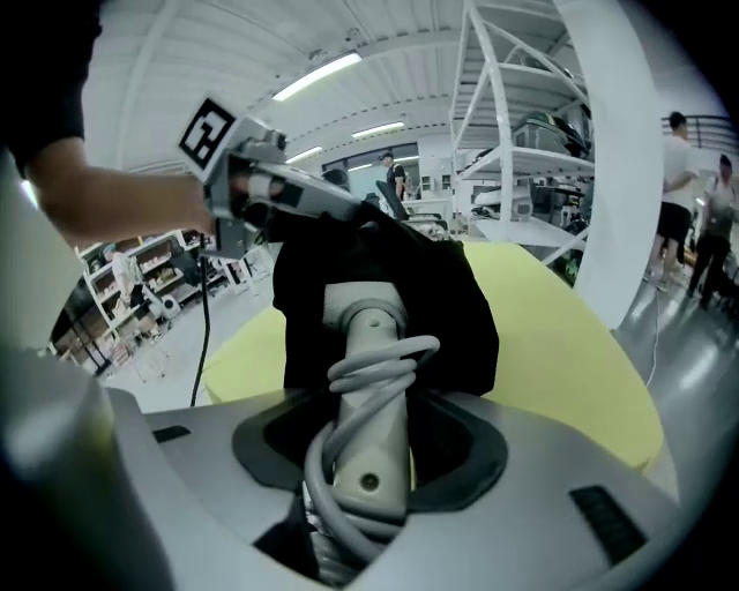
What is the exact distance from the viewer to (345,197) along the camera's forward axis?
146 mm

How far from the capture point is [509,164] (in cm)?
48.9

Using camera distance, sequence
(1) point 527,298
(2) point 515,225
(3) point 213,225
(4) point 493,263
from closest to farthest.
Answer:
(3) point 213,225, (1) point 527,298, (4) point 493,263, (2) point 515,225

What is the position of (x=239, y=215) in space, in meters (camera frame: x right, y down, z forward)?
(-0.120, -0.075, 0.130)

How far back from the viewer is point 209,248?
15.3 centimetres

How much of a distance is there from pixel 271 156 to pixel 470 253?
0.50 metres

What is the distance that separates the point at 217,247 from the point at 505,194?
933 millimetres

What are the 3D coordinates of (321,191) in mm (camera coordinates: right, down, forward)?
(-41, -91, 133)

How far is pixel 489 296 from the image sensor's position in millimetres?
278

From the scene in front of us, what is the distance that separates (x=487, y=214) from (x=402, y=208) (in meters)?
0.68

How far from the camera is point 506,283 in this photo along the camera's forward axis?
0.972ft

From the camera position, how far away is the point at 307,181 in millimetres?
126

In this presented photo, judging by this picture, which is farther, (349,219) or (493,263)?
(493,263)

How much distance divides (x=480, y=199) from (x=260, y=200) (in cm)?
149.1

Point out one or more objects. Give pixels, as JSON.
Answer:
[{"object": "hair dryer", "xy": [365, 328]}, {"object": "black bag", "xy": [456, 306]}]

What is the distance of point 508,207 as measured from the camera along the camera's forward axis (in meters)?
0.58

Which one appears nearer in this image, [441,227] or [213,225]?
[213,225]

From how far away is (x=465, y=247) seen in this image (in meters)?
0.50
